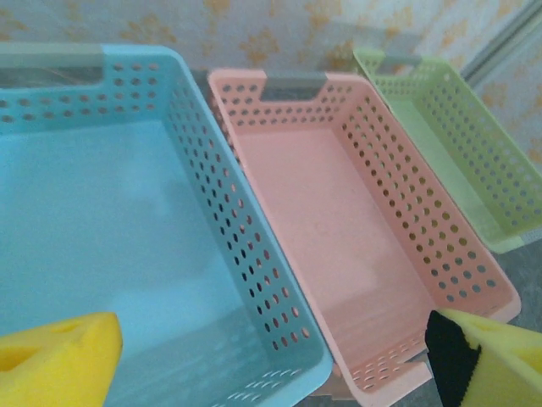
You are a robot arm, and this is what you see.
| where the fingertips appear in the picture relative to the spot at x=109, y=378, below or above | above |
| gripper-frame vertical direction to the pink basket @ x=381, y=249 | down |
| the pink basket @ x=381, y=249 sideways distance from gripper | right 13 centimeters |
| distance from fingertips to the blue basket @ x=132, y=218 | 23 centimeters |
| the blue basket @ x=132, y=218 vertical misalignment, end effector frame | down 7 centimeters |
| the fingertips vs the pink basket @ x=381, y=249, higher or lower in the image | lower |
